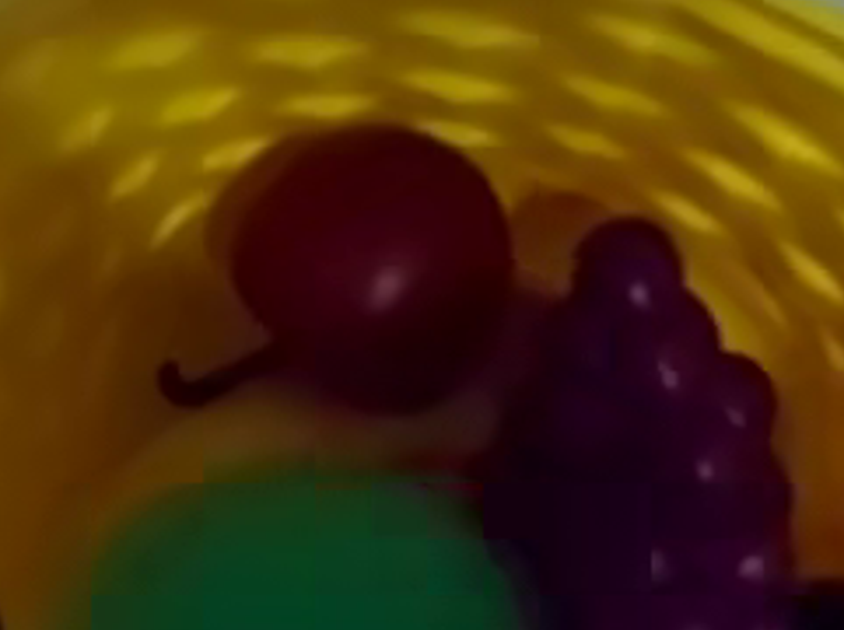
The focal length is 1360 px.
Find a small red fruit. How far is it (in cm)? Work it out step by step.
Position in the image: (376, 257)
Edge pixels: (232, 263), (512, 273)
Apparent span = √((512 − 232)² + (273 − 263)²) = 280 px
Real span ≈ 4.9 cm
Distance = focal length × real span ÷ apparent span = 1360 × 4.9 ÷ 280 = 23.8 cm
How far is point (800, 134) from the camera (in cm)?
20.0
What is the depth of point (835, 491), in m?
0.232
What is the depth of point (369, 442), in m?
0.243
